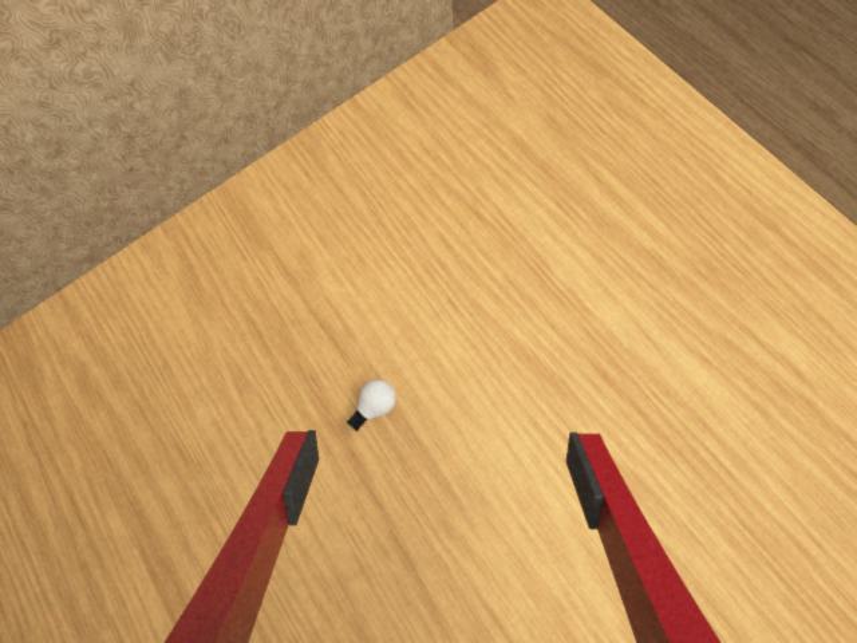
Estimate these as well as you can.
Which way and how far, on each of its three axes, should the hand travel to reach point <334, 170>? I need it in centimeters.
11.3cm to the left, 3.4cm up, 39.5cm forward

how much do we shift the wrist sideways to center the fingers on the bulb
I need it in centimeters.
5.6cm to the left

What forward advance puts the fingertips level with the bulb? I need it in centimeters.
21.1cm

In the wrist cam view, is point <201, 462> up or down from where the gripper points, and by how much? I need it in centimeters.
19.4cm down

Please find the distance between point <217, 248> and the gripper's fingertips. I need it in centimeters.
41.6cm

